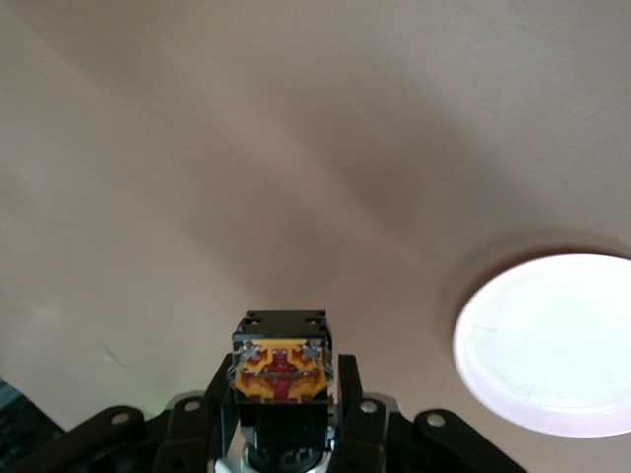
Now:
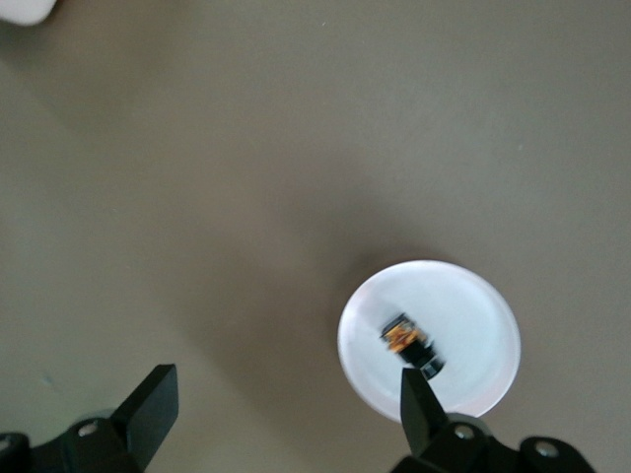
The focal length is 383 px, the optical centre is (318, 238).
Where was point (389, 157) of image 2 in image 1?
[550, 107]
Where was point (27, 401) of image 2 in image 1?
[97, 374]
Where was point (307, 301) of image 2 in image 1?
[413, 291]
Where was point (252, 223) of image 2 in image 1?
[343, 197]
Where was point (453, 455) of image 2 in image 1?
on the gripper
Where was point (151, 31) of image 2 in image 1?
out of view
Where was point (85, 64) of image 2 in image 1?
out of view
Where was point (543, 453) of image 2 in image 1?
on the gripper
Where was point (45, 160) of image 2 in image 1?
[64, 117]
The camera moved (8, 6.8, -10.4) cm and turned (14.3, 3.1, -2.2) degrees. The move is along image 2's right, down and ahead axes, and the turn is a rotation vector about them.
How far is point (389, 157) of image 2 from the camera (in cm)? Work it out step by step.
Same point in image 1: (550, 107)
Lens distortion: small
Without the rotation = (550, 107) rotated by (-14.3, -3.1, 2.2) degrees = (515, 217)
Disparity in x = 515 - 389 = 126 px
Pixels from centre = 515 - 318 = 197 px
Depth = (focal length * move right - pixels from centre * move ahead) / disparity = (383 * 8 - 197 * (-10.4)) / 126 = (3064 - (-2048.8)) / 126 = 5112.8 / 126 = 40.6 cm
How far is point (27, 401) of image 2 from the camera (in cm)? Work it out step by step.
Same point in image 1: (97, 374)
Lens distortion: small
Without the rotation = (97, 374) rotated by (-14.3, -3.1, 2.2) degrees = (28, 492)
Disparity in y = 492 - 401 = 91 px
Pixels from centre = 492 - 238 = 254 px
Depth = (focal length * move down - pixels from centre * move ahead) / disparity = (383 * 6.8 - 254 * (-10.4)) / 91 = (2604.4 - (-2641.6)) / 91 = 5246 / 91 = 57.6 cm
